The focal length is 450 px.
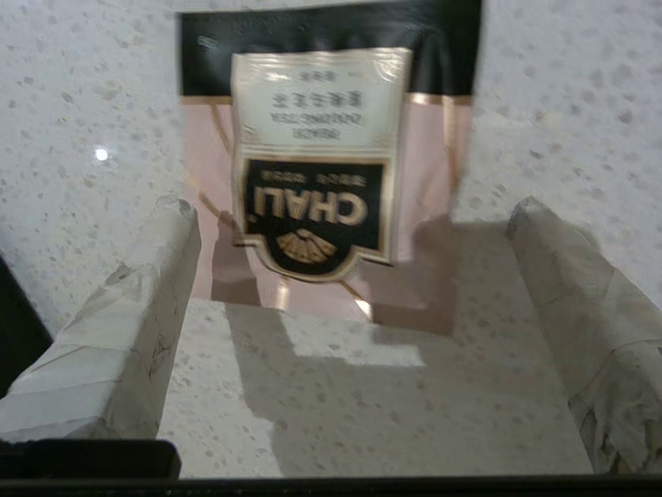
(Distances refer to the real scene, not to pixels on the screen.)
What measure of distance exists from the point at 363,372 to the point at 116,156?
10.2 centimetres

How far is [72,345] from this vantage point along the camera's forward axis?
2.86 inches

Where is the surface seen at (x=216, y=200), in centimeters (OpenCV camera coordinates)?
(-3.3, -1.4, 12.8)

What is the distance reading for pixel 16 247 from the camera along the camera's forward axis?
167 mm

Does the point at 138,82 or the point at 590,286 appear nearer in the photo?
the point at 590,286

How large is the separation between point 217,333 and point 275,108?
7.3cm

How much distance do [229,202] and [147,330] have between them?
0.05 metres

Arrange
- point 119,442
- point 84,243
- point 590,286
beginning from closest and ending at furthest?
point 119,442
point 590,286
point 84,243

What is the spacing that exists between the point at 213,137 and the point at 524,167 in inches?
3.28

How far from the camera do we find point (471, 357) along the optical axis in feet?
0.42

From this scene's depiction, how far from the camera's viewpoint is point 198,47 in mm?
115

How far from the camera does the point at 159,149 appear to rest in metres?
0.13

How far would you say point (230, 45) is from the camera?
0.367 feet

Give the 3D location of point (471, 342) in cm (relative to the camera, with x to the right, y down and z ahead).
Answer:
(4.0, 2.7, 12.8)

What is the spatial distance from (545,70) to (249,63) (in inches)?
2.87

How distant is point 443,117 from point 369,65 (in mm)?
20

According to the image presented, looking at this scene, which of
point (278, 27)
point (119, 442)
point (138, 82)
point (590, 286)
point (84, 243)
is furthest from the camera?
point (84, 243)

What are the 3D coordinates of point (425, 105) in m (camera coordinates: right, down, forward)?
(0.021, -0.032, 0.100)

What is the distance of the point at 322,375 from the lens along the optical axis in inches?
5.34

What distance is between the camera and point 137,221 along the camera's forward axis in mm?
147

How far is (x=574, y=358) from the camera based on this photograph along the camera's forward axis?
0.09 metres

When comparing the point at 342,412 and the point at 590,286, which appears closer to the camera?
the point at 590,286

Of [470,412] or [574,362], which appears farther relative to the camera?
[470,412]
